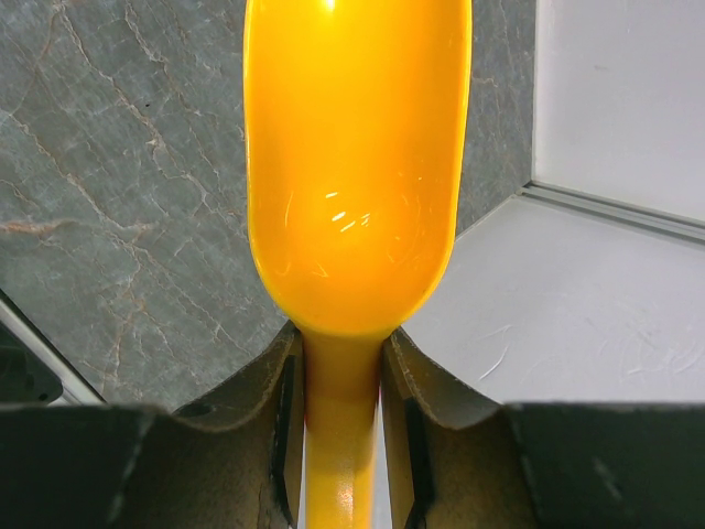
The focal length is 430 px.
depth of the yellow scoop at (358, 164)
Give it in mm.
about 106 millimetres
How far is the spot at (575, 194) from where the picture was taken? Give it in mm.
about 734 millimetres
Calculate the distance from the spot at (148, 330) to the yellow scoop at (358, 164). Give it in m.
about 0.370 metres
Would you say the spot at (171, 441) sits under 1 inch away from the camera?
no
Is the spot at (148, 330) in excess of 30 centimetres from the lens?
yes
